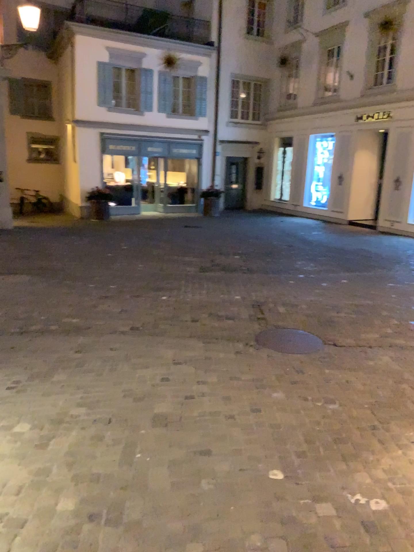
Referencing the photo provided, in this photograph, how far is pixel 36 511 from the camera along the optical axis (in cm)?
231

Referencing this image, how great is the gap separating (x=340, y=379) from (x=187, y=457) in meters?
1.77

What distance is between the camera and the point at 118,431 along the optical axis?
3070 mm

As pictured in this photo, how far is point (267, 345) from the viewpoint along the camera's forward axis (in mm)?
4801

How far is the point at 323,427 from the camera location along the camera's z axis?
3.20m

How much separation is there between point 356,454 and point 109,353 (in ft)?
8.02

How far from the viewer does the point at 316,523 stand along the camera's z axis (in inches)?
90.1

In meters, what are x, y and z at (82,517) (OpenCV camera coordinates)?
(-0.62, 1.23, 2.28)

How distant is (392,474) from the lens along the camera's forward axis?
270 centimetres

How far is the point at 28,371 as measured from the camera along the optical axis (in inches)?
156

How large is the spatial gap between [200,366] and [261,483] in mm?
1687

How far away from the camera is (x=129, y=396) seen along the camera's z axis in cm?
357

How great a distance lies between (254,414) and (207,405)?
37 centimetres

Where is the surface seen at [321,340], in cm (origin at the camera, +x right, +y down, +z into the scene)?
(124, 76, 495)

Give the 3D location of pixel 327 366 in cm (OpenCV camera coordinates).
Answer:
(114, 90, 428)

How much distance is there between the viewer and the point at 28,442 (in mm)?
2914
